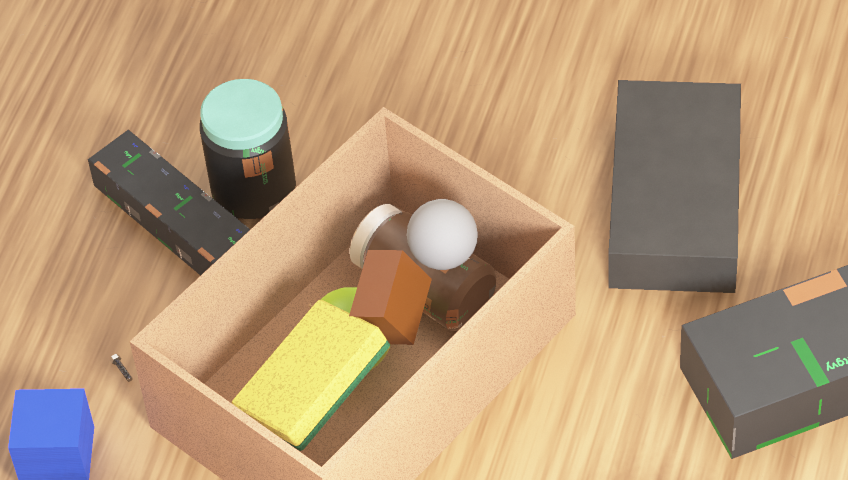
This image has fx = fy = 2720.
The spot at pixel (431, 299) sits 7.2ft from the camera.
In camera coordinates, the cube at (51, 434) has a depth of 7.0ft.
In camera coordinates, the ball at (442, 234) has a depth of 7.1ft.
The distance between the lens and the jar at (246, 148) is 7.4ft.
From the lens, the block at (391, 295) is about 6.9ft away.
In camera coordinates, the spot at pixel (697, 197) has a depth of 7.4ft.
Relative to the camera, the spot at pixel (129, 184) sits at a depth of 7.5ft.
